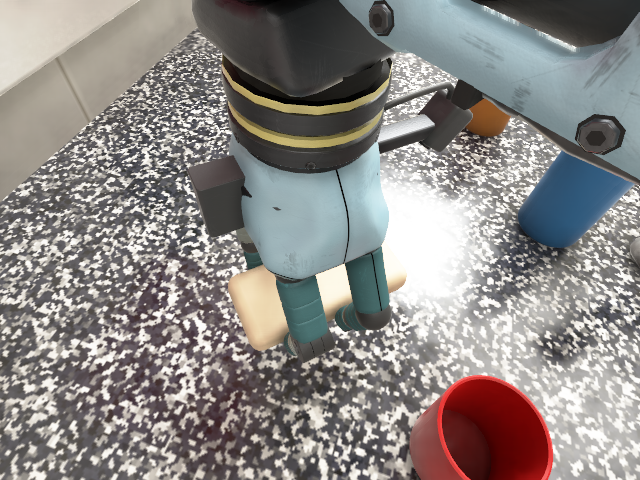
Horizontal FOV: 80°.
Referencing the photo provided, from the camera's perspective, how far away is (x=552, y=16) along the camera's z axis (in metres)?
0.06

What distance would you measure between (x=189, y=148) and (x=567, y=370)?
18.00 inches

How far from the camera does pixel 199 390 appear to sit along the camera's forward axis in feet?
0.99

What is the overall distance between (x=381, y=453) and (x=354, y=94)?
262 mm

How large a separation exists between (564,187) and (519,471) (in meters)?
0.25

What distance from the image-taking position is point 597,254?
1.328ft

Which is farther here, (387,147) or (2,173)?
(2,173)

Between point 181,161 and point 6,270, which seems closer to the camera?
point 6,270

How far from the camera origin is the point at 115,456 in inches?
10.74

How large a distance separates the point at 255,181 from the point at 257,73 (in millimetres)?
46

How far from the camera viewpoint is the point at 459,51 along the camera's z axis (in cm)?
6.2

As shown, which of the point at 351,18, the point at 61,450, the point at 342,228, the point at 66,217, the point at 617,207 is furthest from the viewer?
the point at 617,207

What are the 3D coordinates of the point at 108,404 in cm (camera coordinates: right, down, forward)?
(-16.2, 12.6, 29.3)

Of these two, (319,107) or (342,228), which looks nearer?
(319,107)

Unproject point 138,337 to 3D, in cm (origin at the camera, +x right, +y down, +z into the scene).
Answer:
(-15.5, 8.3, 32.5)

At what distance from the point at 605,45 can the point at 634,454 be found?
1.206 feet

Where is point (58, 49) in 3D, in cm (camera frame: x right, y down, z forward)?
(-34.2, -24.9, 49.9)

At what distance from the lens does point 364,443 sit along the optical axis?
0.29 meters

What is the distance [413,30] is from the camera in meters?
0.07

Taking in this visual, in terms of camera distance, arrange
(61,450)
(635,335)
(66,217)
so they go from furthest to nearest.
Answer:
1. (66,217)
2. (635,335)
3. (61,450)

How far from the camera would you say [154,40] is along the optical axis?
0.75 metres

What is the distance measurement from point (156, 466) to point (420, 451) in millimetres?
185

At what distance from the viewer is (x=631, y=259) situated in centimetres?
40.3
